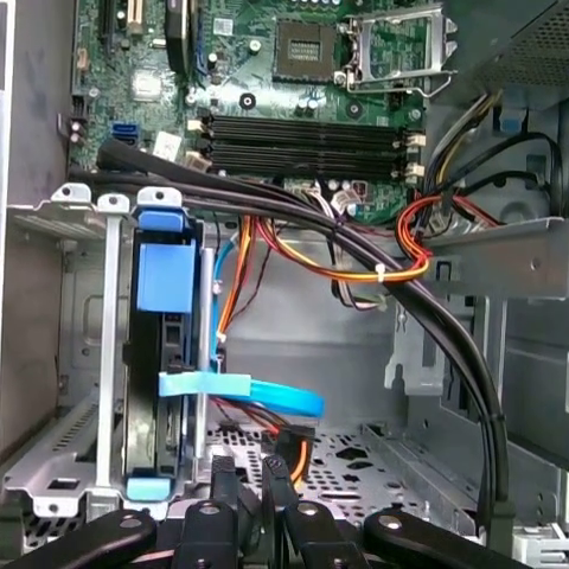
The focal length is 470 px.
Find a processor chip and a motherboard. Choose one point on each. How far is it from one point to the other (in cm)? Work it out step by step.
Processor chip: at (302, 44), depth: about 32.2 cm
Motherboard: at (229, 88), depth: about 32.2 cm
Offset in the image plane: about 6.0 cm
Depth offset = 32.2 - 32.2 = 0.0 cm
Straight-line distance = sqrt(offset in the image plane^2 + depth offset^2) = sqrt(6.0^2 + 0.0^2) = 6.0 cm
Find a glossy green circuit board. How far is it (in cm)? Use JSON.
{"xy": [123, 83], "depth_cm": 31.9}
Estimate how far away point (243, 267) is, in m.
0.271
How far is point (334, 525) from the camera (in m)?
0.101
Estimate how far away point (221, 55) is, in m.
0.322
